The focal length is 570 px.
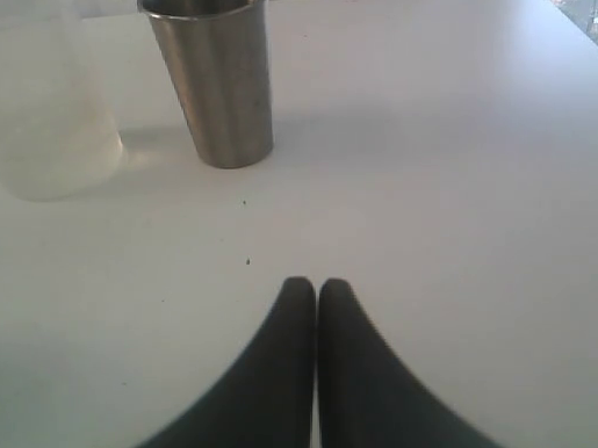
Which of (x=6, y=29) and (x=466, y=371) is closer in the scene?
(x=466, y=371)

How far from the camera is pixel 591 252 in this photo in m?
0.327

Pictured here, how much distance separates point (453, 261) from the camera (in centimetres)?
33.3

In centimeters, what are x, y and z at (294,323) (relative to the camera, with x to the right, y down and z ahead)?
(-0.1, 1.7, 9.8)

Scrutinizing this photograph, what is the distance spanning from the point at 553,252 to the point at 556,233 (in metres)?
0.017

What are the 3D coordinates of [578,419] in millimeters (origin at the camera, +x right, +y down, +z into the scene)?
(121, 84, 254)

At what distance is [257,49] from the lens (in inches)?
14.76

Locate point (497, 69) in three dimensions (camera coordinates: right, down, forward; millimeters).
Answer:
(179, -140, 508)

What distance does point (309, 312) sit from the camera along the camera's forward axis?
105mm

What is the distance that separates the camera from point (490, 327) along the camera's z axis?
0.295 metres

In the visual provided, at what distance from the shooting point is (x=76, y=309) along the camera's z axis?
0.338m

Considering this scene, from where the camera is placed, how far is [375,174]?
0.405 metres

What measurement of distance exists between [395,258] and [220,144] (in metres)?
0.157

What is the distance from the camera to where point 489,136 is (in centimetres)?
42.7

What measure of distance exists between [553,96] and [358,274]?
253 millimetres

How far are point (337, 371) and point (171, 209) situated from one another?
1.084 feet

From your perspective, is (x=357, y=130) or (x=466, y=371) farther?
(x=357, y=130)

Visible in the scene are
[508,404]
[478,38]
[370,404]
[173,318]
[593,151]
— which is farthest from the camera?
[478,38]

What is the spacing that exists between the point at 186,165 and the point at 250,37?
0.396 feet

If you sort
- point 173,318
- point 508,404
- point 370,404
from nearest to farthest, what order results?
point 370,404 → point 508,404 → point 173,318

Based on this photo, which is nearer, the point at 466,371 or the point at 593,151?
the point at 466,371

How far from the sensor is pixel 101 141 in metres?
0.432

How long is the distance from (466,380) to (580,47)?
38.9 cm
